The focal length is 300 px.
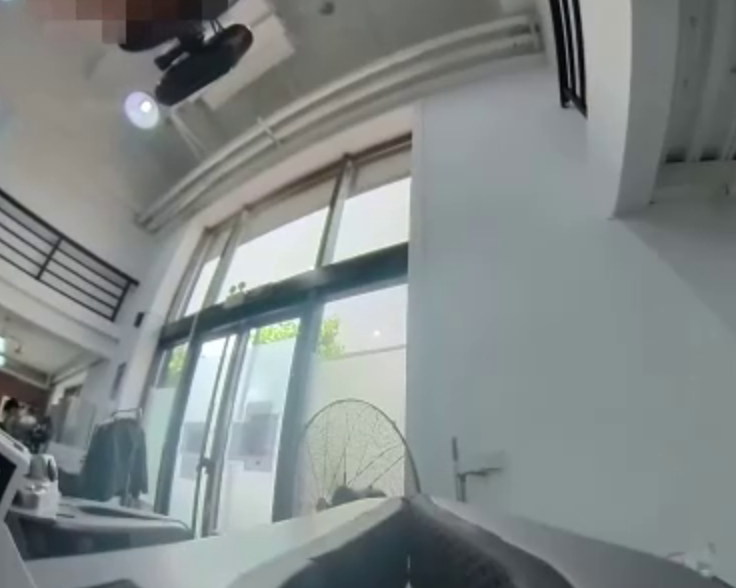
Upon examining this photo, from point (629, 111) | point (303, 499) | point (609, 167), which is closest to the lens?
point (629, 111)

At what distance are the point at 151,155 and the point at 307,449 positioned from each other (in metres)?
4.951

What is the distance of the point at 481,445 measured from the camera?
1.099 metres

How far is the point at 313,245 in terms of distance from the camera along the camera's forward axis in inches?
120.50

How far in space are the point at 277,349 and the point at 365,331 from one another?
0.844 m

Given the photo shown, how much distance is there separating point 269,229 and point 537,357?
340.3 centimetres

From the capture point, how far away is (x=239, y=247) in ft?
12.862

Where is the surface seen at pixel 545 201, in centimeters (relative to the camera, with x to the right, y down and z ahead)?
(105.0, -59.9, 165.2)

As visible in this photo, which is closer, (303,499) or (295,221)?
(303,499)

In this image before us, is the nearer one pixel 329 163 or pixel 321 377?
pixel 321 377

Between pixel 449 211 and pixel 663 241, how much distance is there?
50.64 inches

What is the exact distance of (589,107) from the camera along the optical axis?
1.349m

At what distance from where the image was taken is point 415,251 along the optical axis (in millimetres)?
1894

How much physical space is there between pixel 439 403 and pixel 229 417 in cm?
192.0

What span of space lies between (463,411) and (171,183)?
547.4 centimetres

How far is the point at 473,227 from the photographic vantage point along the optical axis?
1788 mm

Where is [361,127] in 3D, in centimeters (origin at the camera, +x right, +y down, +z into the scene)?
(-10.9, -194.4, 340.4)

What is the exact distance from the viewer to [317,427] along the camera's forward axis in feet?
6.064

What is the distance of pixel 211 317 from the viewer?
10.257ft

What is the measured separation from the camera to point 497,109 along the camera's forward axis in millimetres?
2455

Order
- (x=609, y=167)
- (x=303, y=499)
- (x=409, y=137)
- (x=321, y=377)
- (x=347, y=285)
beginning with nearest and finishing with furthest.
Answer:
(x=609, y=167) → (x=303, y=499) → (x=321, y=377) → (x=347, y=285) → (x=409, y=137)

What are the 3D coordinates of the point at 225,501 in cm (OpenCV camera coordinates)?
(-116.6, 155.1, 192.8)

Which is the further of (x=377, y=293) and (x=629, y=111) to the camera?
(x=377, y=293)
